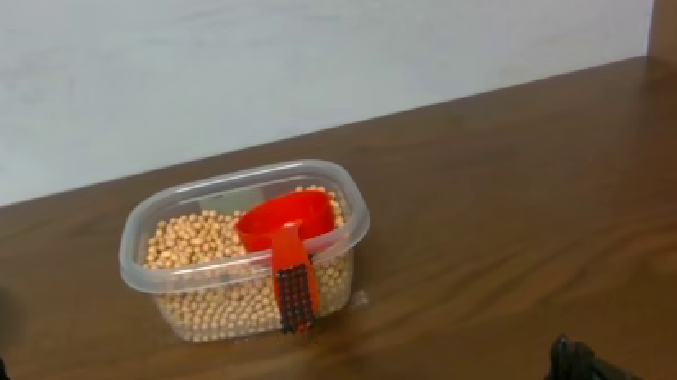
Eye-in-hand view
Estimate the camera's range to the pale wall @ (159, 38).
About 54.2cm.

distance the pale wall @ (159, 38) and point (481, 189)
About 35.1cm.

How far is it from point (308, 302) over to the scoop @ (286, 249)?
About 4.6cm.

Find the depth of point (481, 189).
About 47.8cm.

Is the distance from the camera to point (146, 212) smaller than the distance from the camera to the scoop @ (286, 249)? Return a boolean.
False

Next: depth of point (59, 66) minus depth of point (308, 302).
About 26.8cm.

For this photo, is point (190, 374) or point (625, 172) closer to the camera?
Point (190, 374).

